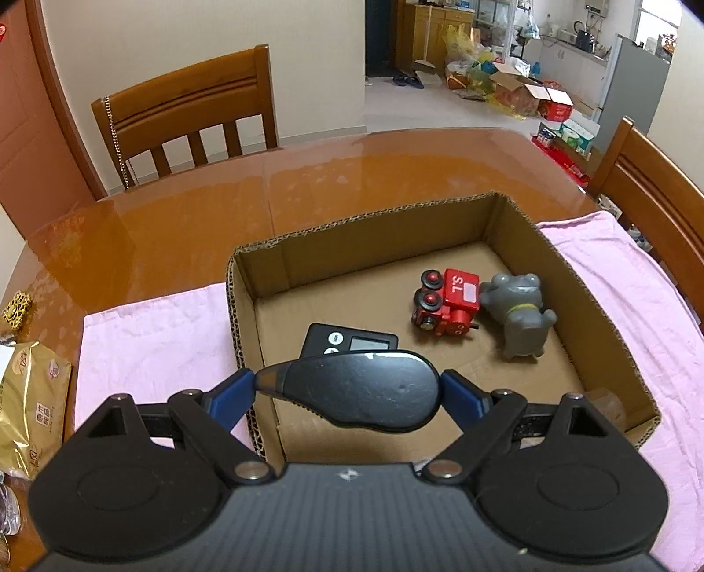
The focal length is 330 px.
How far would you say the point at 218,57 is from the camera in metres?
0.490

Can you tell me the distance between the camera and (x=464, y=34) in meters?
2.525

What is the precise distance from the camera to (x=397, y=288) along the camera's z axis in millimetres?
282

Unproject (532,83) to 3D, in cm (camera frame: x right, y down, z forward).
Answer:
(175.2, -202.0, 225.9)

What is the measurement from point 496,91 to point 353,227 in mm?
3234

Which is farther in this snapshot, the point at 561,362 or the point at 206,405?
the point at 561,362

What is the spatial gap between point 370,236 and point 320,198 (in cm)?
14.0

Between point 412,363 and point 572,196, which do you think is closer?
point 412,363

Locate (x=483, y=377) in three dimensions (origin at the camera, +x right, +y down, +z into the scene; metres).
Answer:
(0.101, 0.061, 0.225)

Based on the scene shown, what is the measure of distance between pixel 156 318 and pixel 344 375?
0.750 ft

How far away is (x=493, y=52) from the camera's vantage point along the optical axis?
267.7 cm

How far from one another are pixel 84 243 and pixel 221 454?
459 mm

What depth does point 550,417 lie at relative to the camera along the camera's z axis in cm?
7.8

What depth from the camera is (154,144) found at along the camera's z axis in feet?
1.785

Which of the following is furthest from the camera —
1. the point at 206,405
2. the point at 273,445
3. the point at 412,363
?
the point at 273,445

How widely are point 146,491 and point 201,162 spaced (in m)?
0.729

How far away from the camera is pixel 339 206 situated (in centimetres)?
36.8

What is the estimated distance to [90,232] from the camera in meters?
0.362

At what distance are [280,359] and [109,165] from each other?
7.013ft

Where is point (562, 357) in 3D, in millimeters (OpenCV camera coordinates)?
(179, 52, 230)

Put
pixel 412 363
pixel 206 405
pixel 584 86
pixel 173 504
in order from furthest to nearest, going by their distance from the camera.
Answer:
pixel 584 86
pixel 412 363
pixel 206 405
pixel 173 504

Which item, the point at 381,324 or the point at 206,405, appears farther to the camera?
the point at 381,324

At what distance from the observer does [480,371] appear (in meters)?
0.228
